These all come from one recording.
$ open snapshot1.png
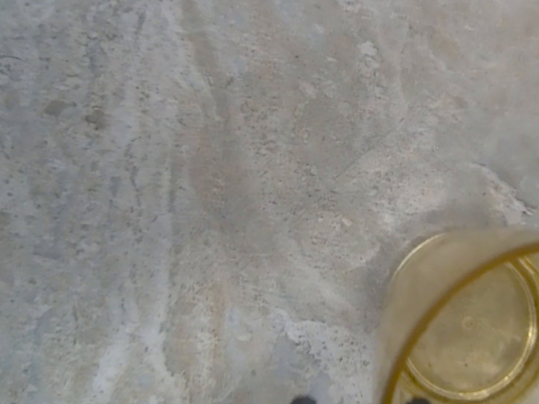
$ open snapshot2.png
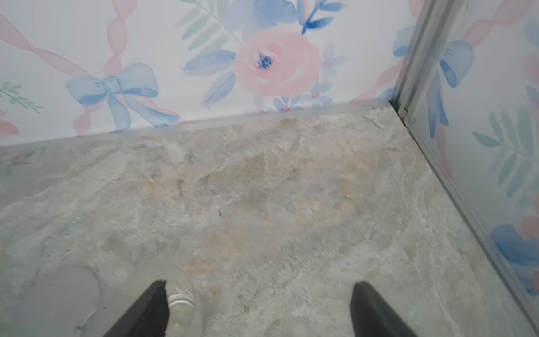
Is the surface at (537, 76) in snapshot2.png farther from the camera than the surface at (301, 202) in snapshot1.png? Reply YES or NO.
YES

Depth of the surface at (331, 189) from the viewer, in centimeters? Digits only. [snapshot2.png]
38.6

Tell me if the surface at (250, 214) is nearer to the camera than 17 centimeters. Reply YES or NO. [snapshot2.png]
NO

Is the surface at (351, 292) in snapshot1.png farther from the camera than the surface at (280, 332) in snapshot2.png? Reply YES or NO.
NO

